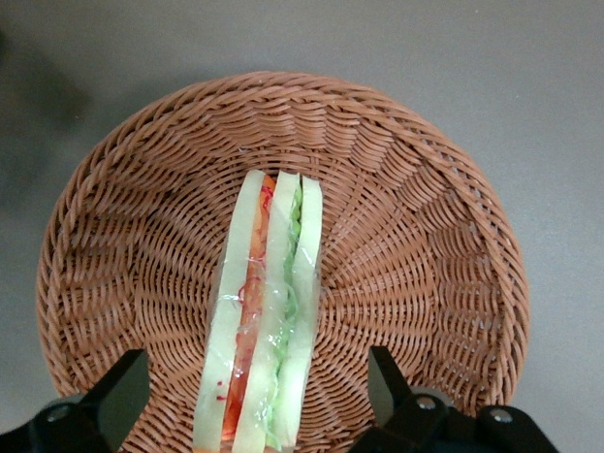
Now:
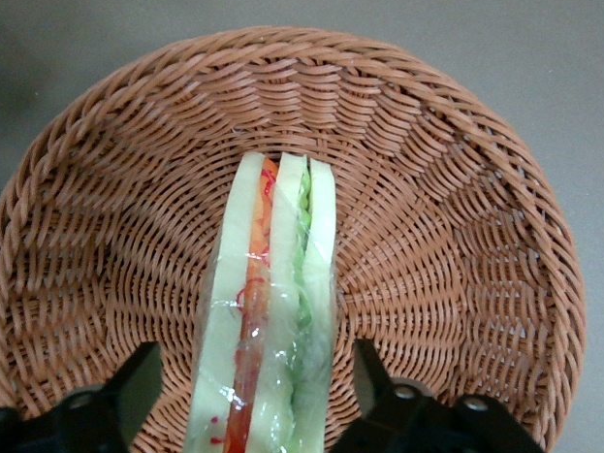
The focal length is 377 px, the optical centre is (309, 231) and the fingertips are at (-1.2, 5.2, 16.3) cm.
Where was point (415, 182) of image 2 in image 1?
[394, 194]
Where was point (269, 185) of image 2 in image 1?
[267, 200]
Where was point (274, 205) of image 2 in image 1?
[271, 216]
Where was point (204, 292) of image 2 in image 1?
[214, 285]
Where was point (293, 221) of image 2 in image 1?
[285, 231]
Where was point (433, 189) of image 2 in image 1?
[409, 201]
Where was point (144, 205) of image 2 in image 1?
[166, 211]
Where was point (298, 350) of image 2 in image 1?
[284, 335]
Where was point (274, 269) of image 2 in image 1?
[269, 270]
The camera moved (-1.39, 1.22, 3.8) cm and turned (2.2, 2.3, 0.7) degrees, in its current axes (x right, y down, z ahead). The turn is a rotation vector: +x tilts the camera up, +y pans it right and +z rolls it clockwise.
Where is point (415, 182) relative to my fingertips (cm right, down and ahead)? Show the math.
Match in image 1: (394, 194)
Lens distortion: small
Corrected for the turn = (394, 194) rotated by (-2.2, -2.3, -0.7) degrees = (378, 208)
Shift in x = 378 - 415 = -37 px
Pixels from centre = 378 - 309 = 69 px
Depth = (focal length × move right - pixels from centre × move ahead) / shift = (377 × (-1.39) - 69 × 3.8) / (-37) = (-524.03 - 262.2) / (-37) = -786.23 / (-37) = 21.2 cm
Right of the camera = (x - centre x) × depth / focal length = (415 - 309) × 21.2 / 377 = 6.0 cm
Down from the camera = (y - centre y) × depth / focal length = (182 - 231) × 21.2 / 377 = -2.8 cm
Offset = (right, down, depth) - fingertips = (6.0, -2.8, 21.2) - (-1.2, 5.2, 16.3) = (7.2, -8.0, 4.9) cm
Would closing now pinch that exact spot? no
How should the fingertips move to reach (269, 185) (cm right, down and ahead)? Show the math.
Match in image 1: (267, 200)
Lens distortion: small
Corrected for the turn = (267, 200) rotated by (-2.2, -2.3, -0.7) degrees = (251, 215)
Shift in y = 215 - 185 = 30 px
Pixels from centre = 215 - 231 = -16 px
Depth = (focal length × move down - pixels from centre × move ahead) / shift = (377 × 1.22 - (-16) × 3.8) / 30 = (459.94 - (-60.8)) / 30 = 520.74 / 30 = 17.4 cm
Right of the camera = (x - centre x) × depth / focal length = (269 - 309) × 17.4 / 377 = -1.8 cm
Down from the camera = (y - centre y) × depth / focal length = (185 - 231) × 17.4 / 377 = -2.1 cm
Offset = (right, down, depth) - fingertips = (-1.8, -2.1, 17.4) - (-1.2, 5.2, 16.3) = (-0.6, -7.3, 1.1) cm
Would closing now pinch that exact spot? no
